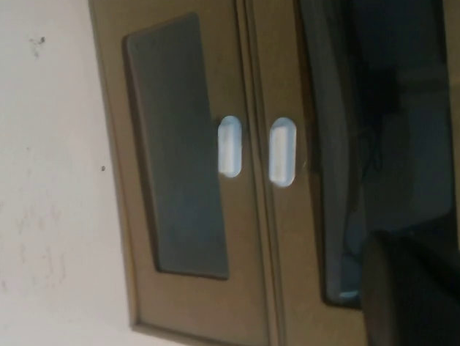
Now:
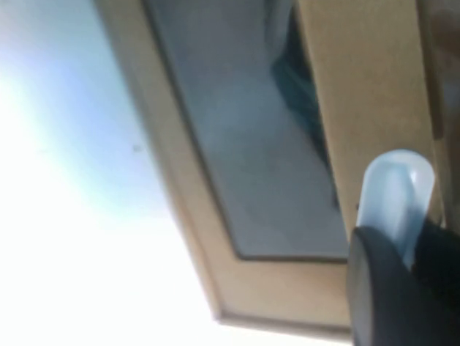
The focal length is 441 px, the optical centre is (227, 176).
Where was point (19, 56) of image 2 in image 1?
[13, 90]
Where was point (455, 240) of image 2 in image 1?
on the gripper
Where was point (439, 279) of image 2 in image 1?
on the gripper
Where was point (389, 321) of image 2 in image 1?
on the gripper
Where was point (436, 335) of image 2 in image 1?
on the gripper
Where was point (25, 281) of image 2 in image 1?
out of view
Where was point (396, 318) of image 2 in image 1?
on the gripper
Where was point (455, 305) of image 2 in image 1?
on the gripper
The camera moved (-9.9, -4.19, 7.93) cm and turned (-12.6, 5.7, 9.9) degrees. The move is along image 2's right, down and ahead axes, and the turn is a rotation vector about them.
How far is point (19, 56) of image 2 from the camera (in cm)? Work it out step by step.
Same point in image 1: (13, 90)
Lens distortion: small
Corrected for the turn = (13, 90) rotated by (12.6, -5.7, -9.9) degrees = (-82, 23)
Disparity in x = -82 − 19 = -101 px
Pixels from centre = -82 − 227 = -309 px
Depth = (focal length × move right − pixels from centre × move ahead) / disparity = (441 × (-9.9) − (-309) × 7.93) / (-101) = (-4365.9 − (-2450.37)) / (-101) = -1915.53 / (-101) = 19.0 cm
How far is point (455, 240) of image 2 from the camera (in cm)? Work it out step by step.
Same point in image 1: it moves with the camera, so can't triangulate
Depth ≈ 10.5 cm
